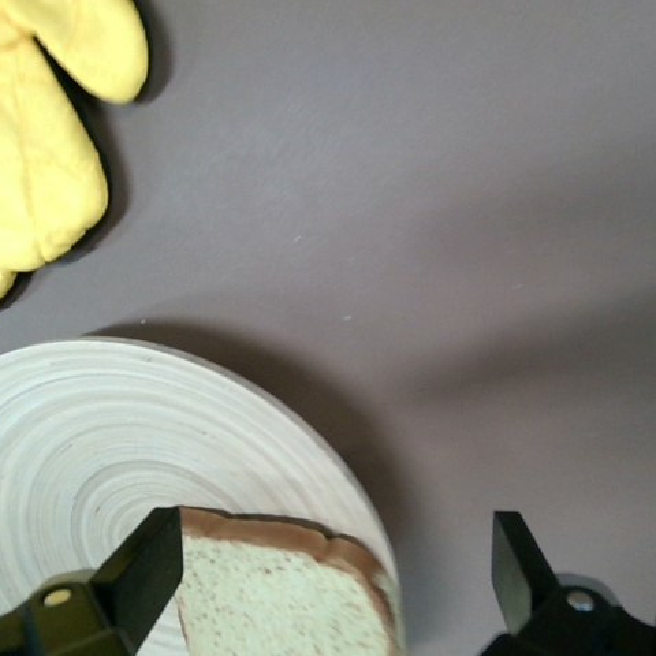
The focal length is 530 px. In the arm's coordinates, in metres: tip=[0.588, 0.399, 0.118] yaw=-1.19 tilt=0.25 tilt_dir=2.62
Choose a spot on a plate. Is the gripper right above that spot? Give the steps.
Plate: pixel (67, 438)
Where the gripper would land: (398, 382)
Offset right in the picture ≈ -0.184 m
Offset up in the picture ≈ -0.035 m
Picture right, in the arm's axes = (cos(yaw), sin(yaw)) = (cos(-1.19), sin(-1.19)) = (0.372, -0.928)
Picture up, in the arm's axes = (-sin(yaw), cos(yaw)) = (0.928, 0.372)
Move = offset right × picture right + offset up × picture up = -0.184 × (0.372, -0.928) + (-0.035) × (0.928, 0.372) = (-0.101, 0.158) m
Target = tip + move = (0.588, 0.399) + (-0.101, 0.158) = (0.487, 0.557) m
Length of the move = √((-0.101)² + 0.158²) = 0.188 m
Lined up (within 0.02 m)? 0.188 ≥ 0.02, so no
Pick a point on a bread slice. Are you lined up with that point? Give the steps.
Bread slice: pixel (271, 586)
Where the gripper would land: (398, 382)
Offset right in the picture ≈ -0.061 m
Offset up in the picture ≈ -0.102 m
Picture right, in the arm's axes = (cos(yaw), sin(yaw)) = (cos(-1.19), sin(-1.19)) = (0.372, -0.928)
Picture up, in the arm's axes = (-sin(yaw), cos(yaw)) = (0.928, 0.372)
Move = offset right × picture right + offset up × picture up = -0.061 × (0.372, -0.928) + (-0.102) × (0.928, 0.372) = (-0.117, 0.019) m
Target = tip + move = (0.588, 0.399) + (-0.117, 0.019) = (0.471, 0.418) m
Length of the move = √((-0.117)² + 0.019²) = 0.119 m
Lined up (within 0.02 m)? 0.119 ≥ 0.02, so no
